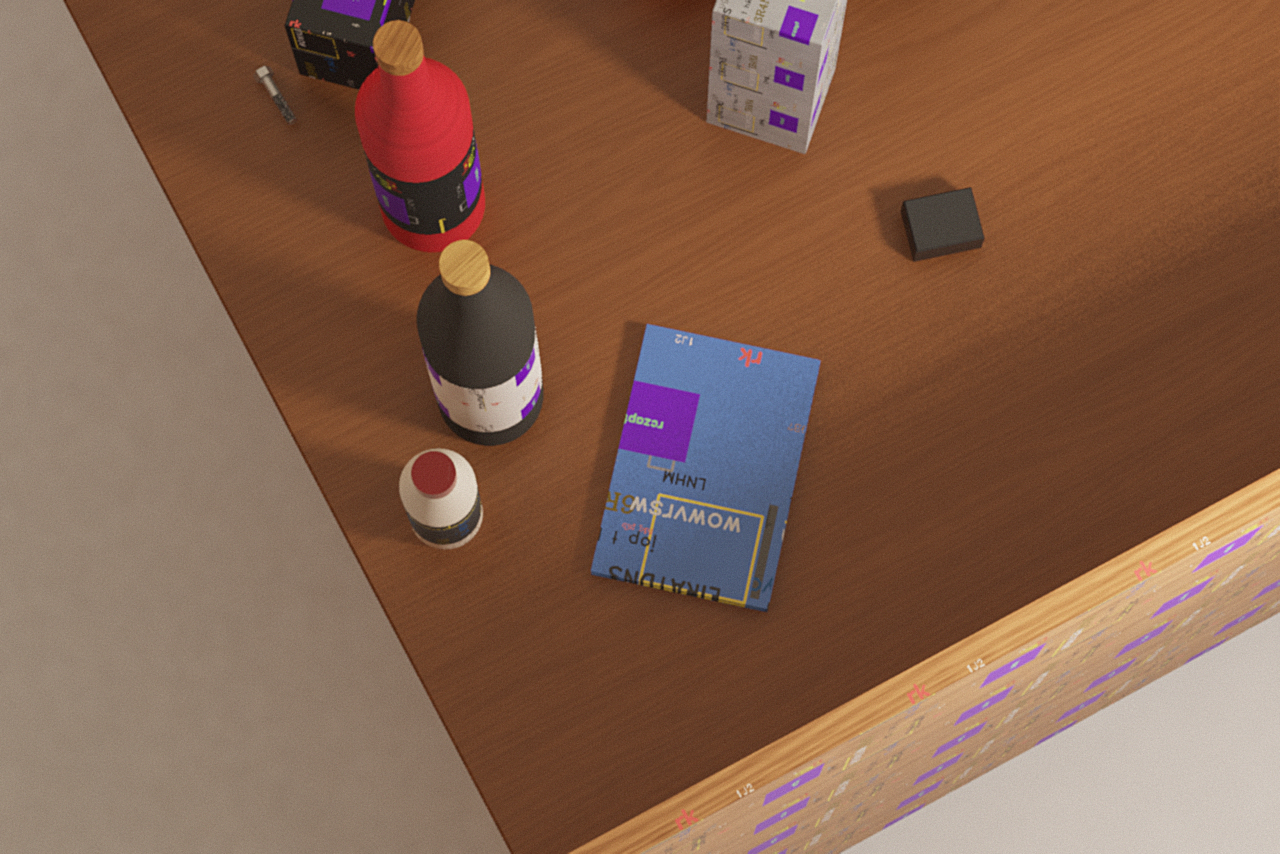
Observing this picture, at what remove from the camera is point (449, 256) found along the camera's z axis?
5.681ft

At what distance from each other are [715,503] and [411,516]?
0.712 feet

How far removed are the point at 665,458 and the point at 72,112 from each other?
0.995 m

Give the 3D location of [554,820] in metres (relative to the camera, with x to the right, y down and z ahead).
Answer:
(-0.059, 0.269, 1.945)

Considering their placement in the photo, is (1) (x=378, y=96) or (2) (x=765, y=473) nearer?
(1) (x=378, y=96)

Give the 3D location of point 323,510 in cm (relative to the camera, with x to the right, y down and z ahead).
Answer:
(-29.5, 7.8, 264.6)

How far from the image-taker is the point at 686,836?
172.7cm

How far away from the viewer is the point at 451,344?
1813mm

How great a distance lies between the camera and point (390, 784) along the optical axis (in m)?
2.581

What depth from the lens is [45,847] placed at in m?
2.567

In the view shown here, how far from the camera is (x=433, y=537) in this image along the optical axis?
6.425 feet

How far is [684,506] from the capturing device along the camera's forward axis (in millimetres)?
1988

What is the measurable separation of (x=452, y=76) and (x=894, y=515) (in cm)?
44.0

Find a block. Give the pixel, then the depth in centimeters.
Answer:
[942, 224], 202.8 centimeters

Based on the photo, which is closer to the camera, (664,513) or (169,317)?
(664,513)

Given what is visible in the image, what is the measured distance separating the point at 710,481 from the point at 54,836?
88.3 cm

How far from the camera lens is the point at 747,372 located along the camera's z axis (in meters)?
2.013

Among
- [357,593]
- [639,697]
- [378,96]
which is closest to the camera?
[378,96]
